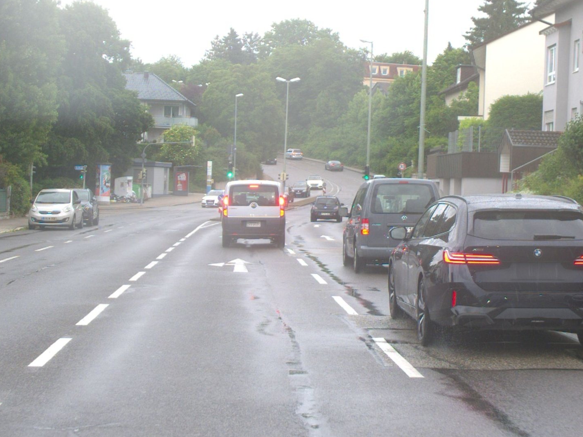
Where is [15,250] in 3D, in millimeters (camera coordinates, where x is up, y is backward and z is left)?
(-769, -33515, 6624)

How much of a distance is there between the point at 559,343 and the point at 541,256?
0.81 m

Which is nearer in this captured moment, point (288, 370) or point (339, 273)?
point (288, 370)

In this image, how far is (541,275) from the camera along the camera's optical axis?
499 inches

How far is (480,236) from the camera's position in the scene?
1273 cm

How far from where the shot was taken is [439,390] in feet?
35.7

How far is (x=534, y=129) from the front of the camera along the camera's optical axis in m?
55.2

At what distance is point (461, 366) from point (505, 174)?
164 feet

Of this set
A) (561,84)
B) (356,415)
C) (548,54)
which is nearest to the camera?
(356,415)

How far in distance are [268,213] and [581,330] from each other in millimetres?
25502

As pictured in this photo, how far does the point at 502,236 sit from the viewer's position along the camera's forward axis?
12.8 meters

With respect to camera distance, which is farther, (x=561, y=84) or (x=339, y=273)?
(x=561, y=84)

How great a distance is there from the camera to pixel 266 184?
3784 centimetres

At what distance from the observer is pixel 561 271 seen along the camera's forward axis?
1270cm

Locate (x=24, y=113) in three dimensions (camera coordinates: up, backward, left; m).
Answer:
(4.79, -64.26, 12.30)

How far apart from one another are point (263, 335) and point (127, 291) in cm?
577

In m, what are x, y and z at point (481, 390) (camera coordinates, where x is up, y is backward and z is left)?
(-1.53, -12.60, -1.70)

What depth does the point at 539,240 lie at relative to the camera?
1268cm

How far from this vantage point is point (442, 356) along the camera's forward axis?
12.8 m

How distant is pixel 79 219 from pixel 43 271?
28408 millimetres

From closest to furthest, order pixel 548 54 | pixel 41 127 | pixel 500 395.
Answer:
pixel 500 395
pixel 41 127
pixel 548 54

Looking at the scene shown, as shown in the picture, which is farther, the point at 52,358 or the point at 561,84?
the point at 561,84

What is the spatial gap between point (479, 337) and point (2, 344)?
184 inches
